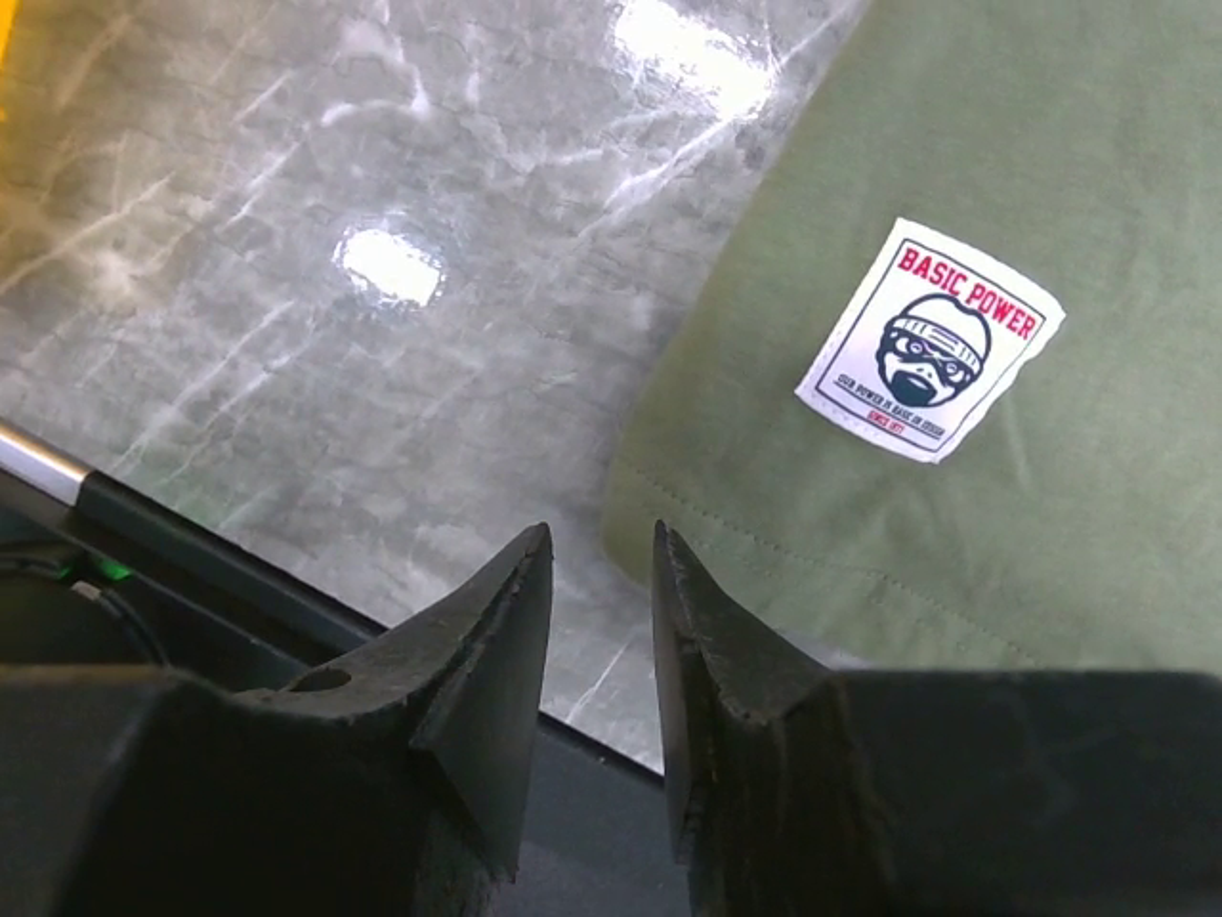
Width-wise, the white label comes in at 39 mm.
The distance from the camera to the green cloth is 149 mm.
The white label lies at roughly 158 mm from the camera.
